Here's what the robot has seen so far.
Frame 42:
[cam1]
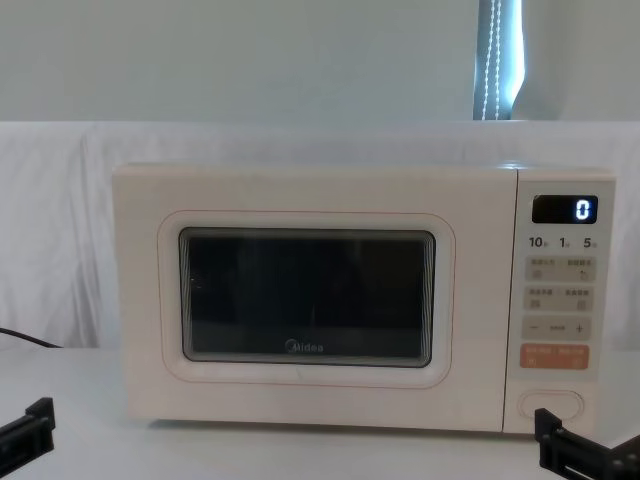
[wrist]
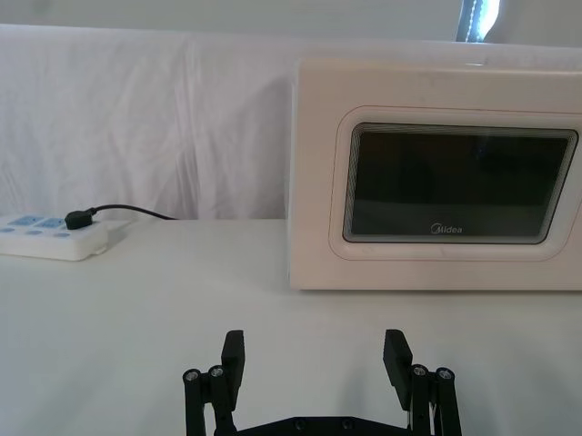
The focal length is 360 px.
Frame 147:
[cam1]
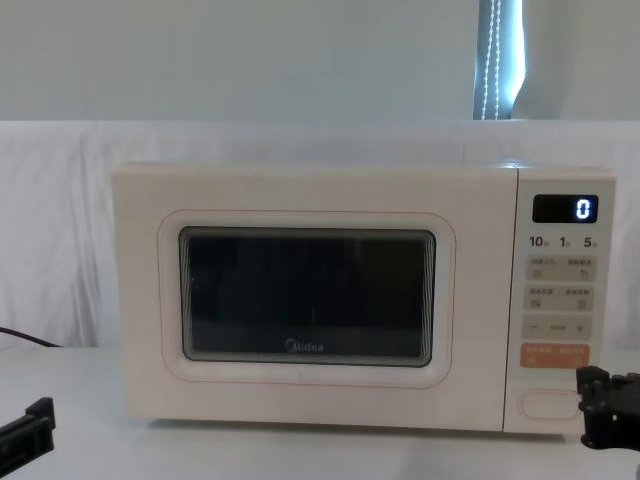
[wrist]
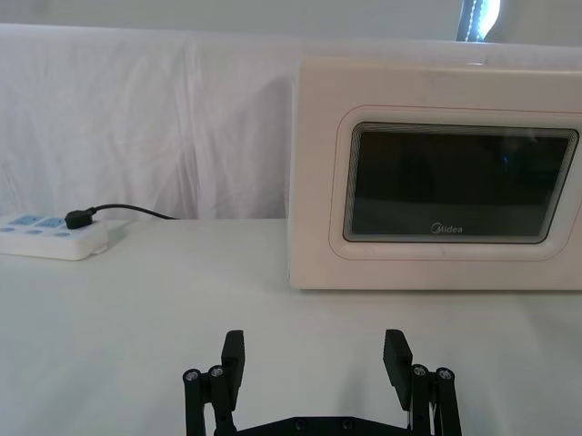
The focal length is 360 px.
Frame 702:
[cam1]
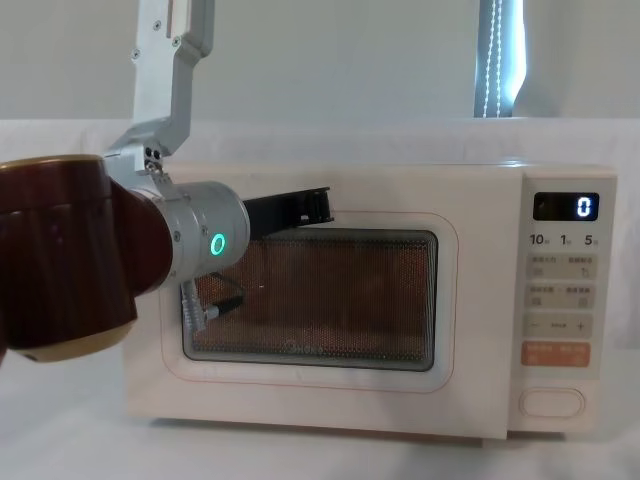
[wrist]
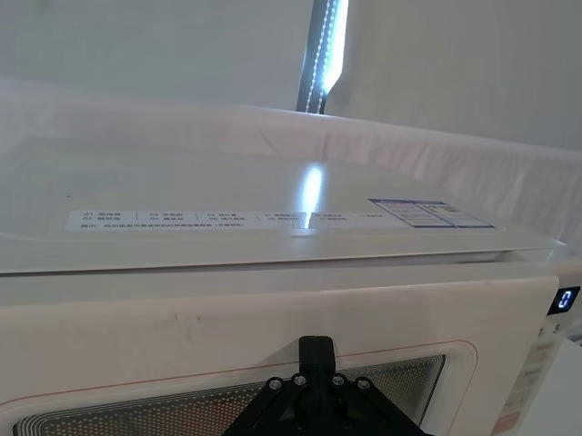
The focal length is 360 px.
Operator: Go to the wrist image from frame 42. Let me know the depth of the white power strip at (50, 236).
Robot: About 18.6 inches.
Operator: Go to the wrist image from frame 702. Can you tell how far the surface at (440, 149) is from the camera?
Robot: Roughly 25.1 inches.
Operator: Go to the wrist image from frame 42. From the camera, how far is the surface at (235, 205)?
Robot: I'd say 27.1 inches.
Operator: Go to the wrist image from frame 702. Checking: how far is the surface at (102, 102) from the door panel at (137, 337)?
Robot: That's roughly 13.1 inches.
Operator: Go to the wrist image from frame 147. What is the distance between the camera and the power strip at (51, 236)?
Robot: Around 18.5 inches.
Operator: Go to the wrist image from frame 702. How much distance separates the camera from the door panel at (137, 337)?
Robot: Approximately 6.1 inches.
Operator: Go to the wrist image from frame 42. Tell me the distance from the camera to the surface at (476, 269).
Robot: Its depth is about 15.8 inches.
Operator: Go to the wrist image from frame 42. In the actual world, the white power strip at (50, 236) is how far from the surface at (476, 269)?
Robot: Estimated: 20.9 inches.
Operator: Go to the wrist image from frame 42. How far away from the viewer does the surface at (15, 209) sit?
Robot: About 25.7 inches.
